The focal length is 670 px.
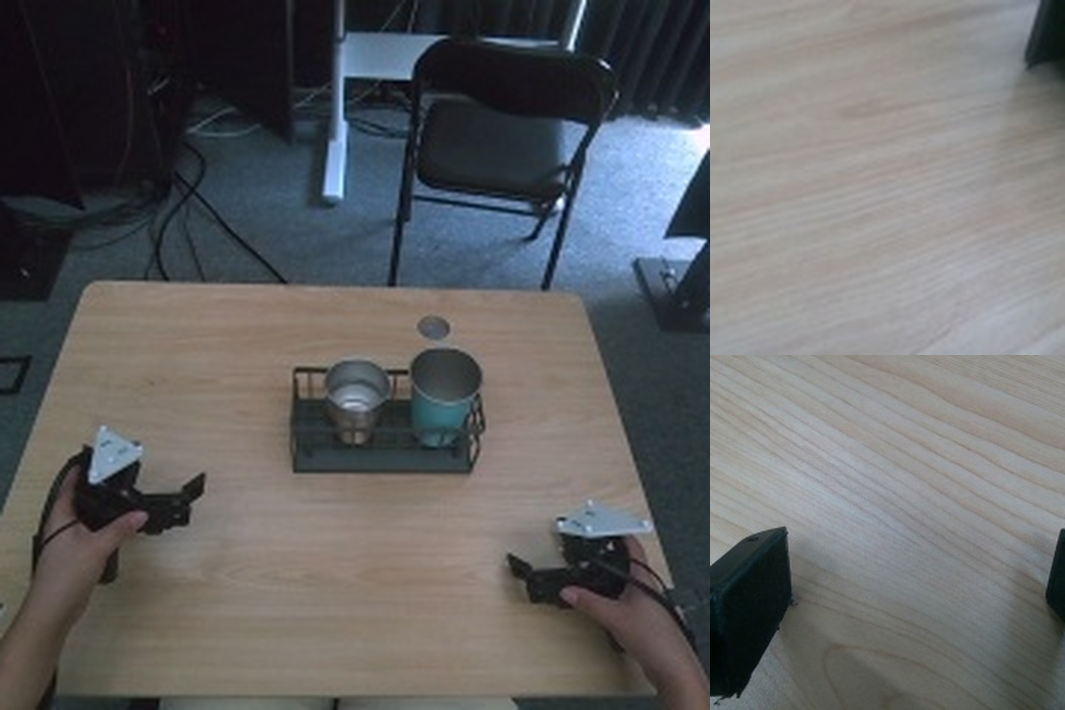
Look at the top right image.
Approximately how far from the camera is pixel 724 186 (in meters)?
0.209

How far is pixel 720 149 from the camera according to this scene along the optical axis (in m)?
0.221

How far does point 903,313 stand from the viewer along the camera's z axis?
183 millimetres

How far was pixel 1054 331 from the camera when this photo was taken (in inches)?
7.26

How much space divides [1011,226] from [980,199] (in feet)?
0.046

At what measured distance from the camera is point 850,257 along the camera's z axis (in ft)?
0.638

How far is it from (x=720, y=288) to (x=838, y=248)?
0.036 meters

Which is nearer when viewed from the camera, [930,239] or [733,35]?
[930,239]

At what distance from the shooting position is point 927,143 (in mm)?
235

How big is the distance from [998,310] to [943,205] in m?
0.041

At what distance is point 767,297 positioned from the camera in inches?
7.13

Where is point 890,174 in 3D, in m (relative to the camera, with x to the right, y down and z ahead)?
(0.001, -0.001, 0.222)

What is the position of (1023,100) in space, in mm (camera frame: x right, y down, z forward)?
(50, -28, 258)

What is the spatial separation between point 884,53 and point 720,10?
0.234 ft

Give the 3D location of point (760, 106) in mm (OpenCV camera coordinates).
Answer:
(-45, -25, 240)

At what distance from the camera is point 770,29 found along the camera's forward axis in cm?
27.5

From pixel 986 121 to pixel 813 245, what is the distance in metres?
0.085

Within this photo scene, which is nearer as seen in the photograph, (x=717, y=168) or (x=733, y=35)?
(x=717, y=168)

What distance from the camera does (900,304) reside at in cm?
18.5

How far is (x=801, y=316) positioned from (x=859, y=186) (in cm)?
5.3
